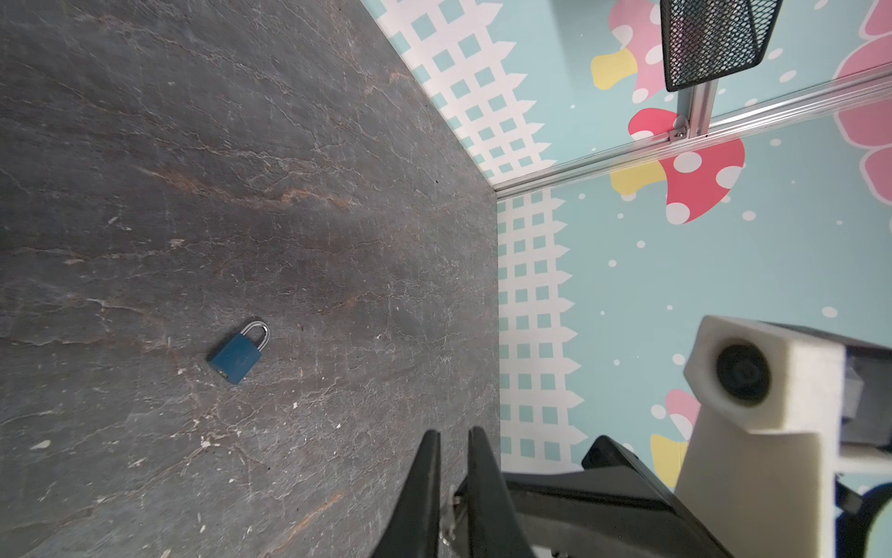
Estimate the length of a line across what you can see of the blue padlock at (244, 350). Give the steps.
Real size: about 2.3 cm
Edges: (232, 338), (256, 362)
Size in the image = sqrt((256 - 232)^2 + (362 - 338)^2) = 34 px
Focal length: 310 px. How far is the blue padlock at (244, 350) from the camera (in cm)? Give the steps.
Distance from the camera = focal length * real size / size in the image = 310 * 2.3 / 34 = 21.0 cm
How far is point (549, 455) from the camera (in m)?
0.608
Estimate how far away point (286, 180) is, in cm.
28.5
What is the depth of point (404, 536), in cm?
5.9
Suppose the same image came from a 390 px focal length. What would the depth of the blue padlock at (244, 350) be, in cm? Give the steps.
Distance from the camera = focal length * real size / size in the image = 390 * 2.3 / 34 = 26.4 cm
